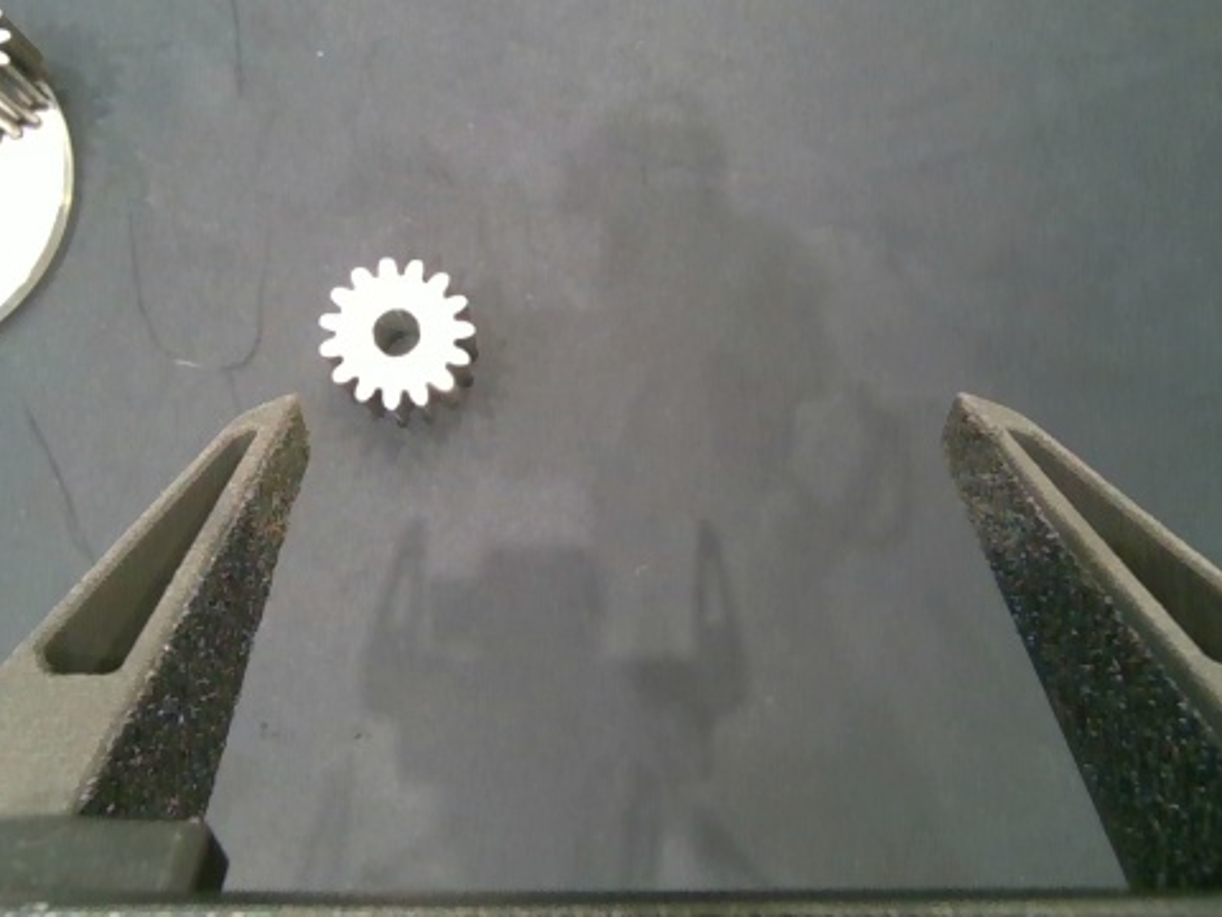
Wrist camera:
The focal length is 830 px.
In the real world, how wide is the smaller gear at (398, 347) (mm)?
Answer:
~47 mm
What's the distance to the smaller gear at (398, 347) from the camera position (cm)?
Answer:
~28.8 cm
